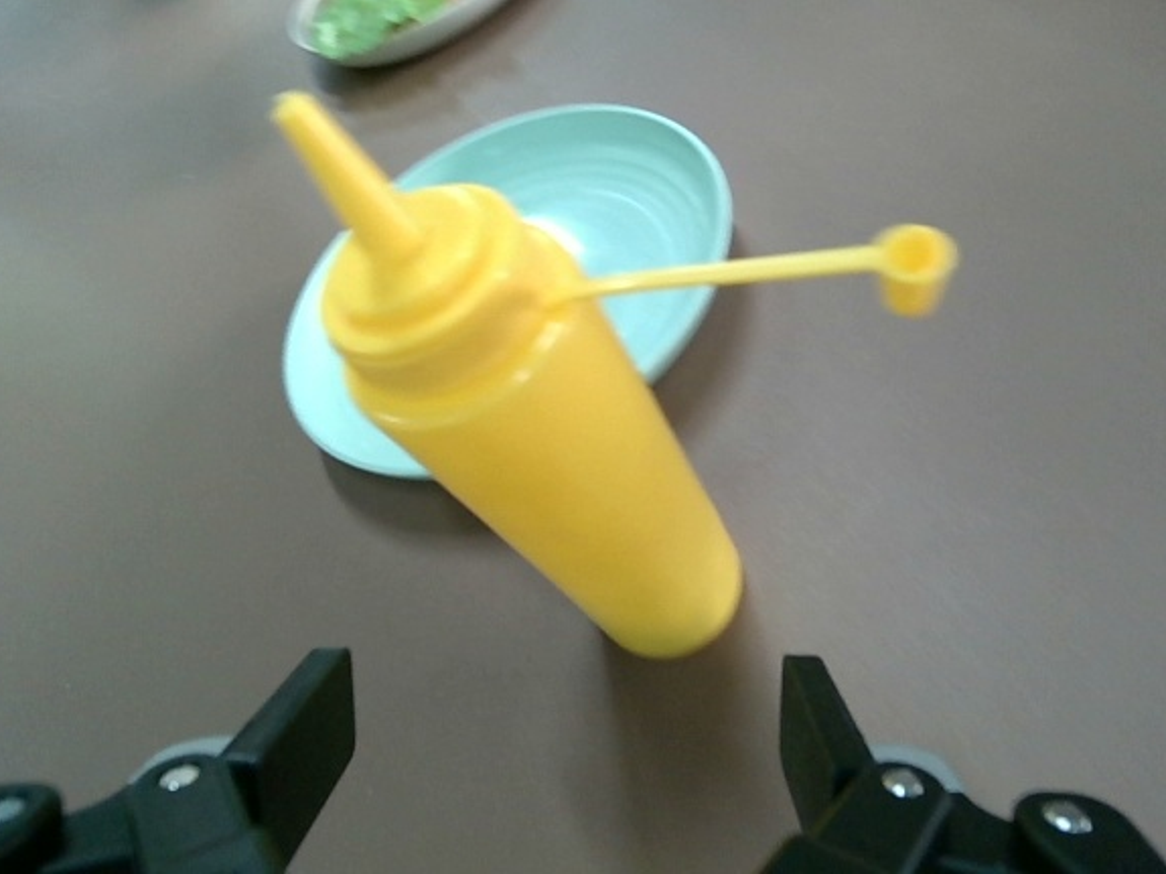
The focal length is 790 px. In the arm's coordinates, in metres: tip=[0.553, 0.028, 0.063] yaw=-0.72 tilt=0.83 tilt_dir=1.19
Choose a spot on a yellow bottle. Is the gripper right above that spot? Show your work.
Yellow bottle: at (505, 382)
Where the gripper would land: (668, 748)
Error right in the picture ≈ 0.016 m, after correcting for the viewing angle (in raw pixels, the point is left of the landing spot)
Error up in the picture ≈ 0.024 m
Picture right, in the arm's axes = (cos(yaw), sin(yaw)) = (cos(-0.72), sin(-0.72)) = (0.752, -0.659)
Picture up, in the arm's axes = (-sin(yaw), cos(yaw)) = (0.659, 0.752)
Move = error right * picture right + error up * picture up = 0.016 * (0.752, -0.659) + 0.024 * (0.659, 0.752) = (0.028, 0.008) m
Goal = tip + move = (0.553, 0.028) + (0.028, 0.008) = (0.581, 0.036) m
Length of the move = sqrt(0.028^2 + 0.008^2) = 0.029 m
Lined up (within 0.02 m)? 0.029 >= 0.02, so no
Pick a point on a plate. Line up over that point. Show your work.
Plate: at (617, 183)
Where the gripper would land: (668, 748)
Error right in the picture ≈ -0.011 m
Error up in the picture ≈ 0.238 m
Picture right, in the arm's axes = (cos(yaw), sin(yaw)) = (cos(-0.72), sin(-0.72)) = (0.752, -0.659)
Picture up, in the arm's axes = (-sin(yaw), cos(yaw)) = (0.659, 0.752)
Move = error right * picture right + error up * picture up = -0.011 * (0.752, -0.659) + 0.238 * (0.659, 0.752) = (0.149, 0.186) m
Goal = tip + move = (0.553, 0.028) + (0.149, 0.186) = (0.702, 0.214) m
Length of the move = sqrt(0.149^2 + 0.186^2) = 0.238 m
Lined up already (within 0.02 m)? 0.238 >= 0.02, so no
